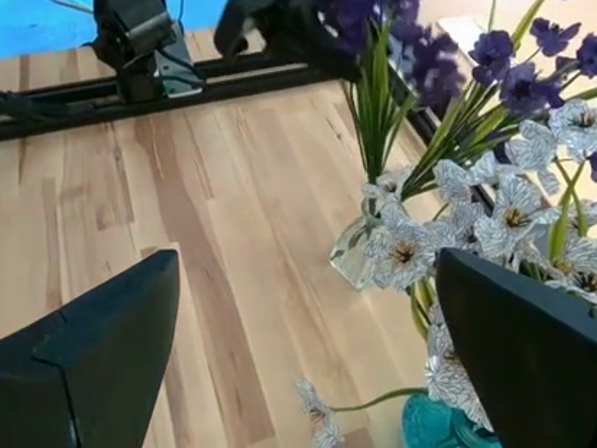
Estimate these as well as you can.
How far must the end effector travel sideways and vertically to aim directly at the green stem seen at 350,409, in metres? Tell me briefly.
Shift 0.065 m to the right and 0.298 m down.
How much does the wrist need to advance for the fingertips to be even with the green stem seen at 350,409, in metres? Tell me briefly.
I'd say 0.248 m.
